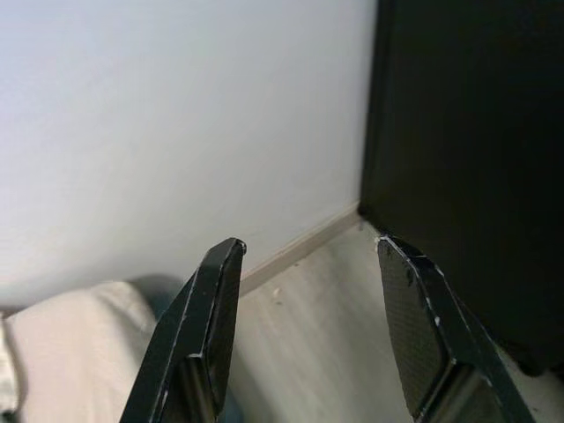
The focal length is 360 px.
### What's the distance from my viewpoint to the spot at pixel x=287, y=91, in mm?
527 millimeters

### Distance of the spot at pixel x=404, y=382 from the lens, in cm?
8.6 centimeters

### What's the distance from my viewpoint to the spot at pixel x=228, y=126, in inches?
20.2 inches

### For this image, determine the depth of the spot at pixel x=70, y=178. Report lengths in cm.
43.8 centimeters

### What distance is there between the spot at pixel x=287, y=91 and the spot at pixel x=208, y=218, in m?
0.249 meters

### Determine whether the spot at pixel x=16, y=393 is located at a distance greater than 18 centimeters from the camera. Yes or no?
Yes

